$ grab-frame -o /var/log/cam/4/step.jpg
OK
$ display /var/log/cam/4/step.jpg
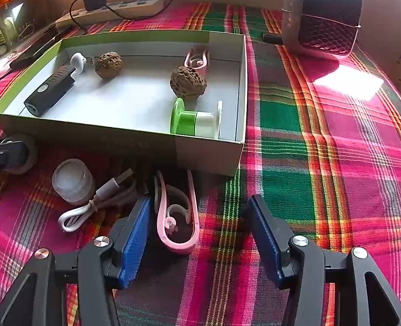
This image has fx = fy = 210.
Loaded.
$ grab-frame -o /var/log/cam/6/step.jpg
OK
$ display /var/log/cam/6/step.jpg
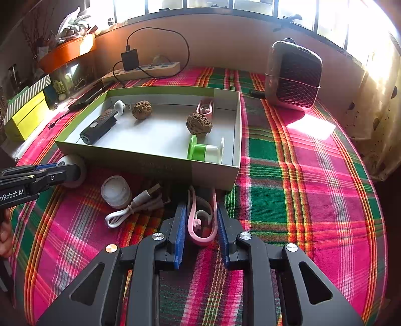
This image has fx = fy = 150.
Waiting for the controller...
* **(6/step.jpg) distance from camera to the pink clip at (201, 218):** 4.6 inches
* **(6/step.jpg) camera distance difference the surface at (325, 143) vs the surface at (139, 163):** 2.4 inches
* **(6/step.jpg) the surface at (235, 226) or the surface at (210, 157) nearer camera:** the surface at (235, 226)
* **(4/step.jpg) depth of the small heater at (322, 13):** 7.1 inches
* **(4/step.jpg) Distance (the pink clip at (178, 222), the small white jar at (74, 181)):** 2.7 inches
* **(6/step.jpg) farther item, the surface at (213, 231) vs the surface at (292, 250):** the surface at (213, 231)
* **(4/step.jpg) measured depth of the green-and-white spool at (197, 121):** 5.2 inches
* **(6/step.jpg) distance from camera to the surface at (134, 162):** 5.3 inches
